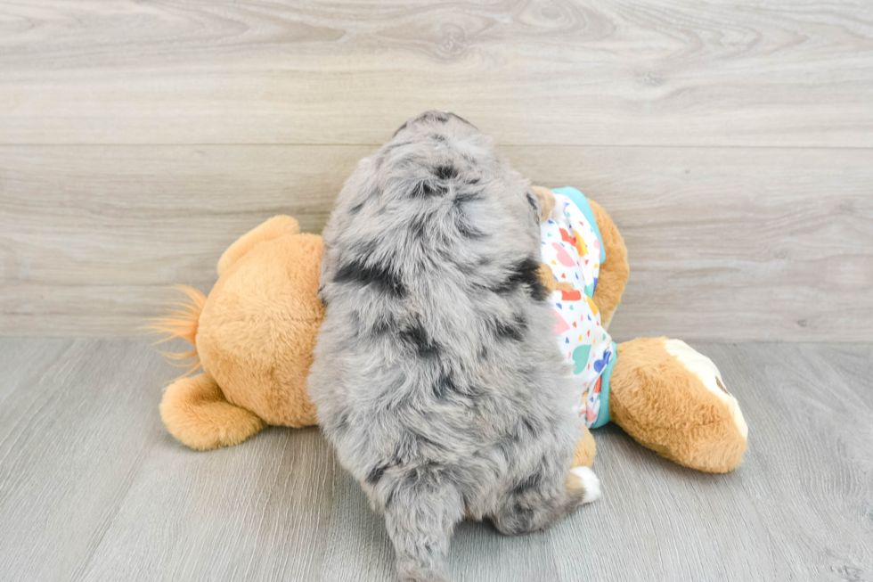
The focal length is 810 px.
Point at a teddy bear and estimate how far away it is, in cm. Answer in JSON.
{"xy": [289, 320], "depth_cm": 59.1}
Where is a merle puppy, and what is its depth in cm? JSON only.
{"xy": [444, 347], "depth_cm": 49.5}
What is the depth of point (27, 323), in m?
0.770
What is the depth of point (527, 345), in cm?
51.0
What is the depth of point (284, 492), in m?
0.586
